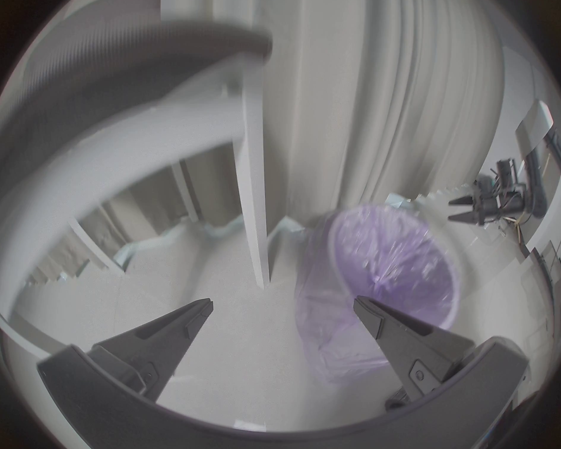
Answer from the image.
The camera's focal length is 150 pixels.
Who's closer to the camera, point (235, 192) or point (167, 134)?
point (167, 134)
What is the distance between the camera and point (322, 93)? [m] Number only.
0.272
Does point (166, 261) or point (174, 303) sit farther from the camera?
point (166, 261)
